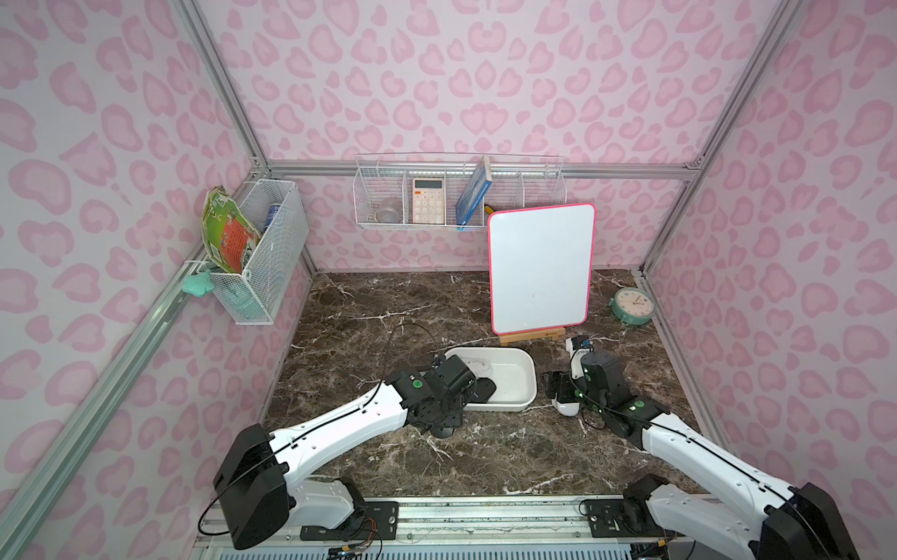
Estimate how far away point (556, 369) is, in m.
0.763
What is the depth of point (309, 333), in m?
1.070
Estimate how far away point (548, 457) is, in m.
0.833
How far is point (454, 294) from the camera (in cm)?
116.8
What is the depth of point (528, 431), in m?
0.874
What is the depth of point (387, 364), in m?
0.998
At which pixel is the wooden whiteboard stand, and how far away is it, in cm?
(545, 334), 99.8 cm
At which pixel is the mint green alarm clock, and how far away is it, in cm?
(631, 306), 109.0 cm
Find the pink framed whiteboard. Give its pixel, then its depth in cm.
(541, 259), 90.6 cm
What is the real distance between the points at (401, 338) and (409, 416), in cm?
53.2
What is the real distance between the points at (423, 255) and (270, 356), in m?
0.572
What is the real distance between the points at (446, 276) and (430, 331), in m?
0.233
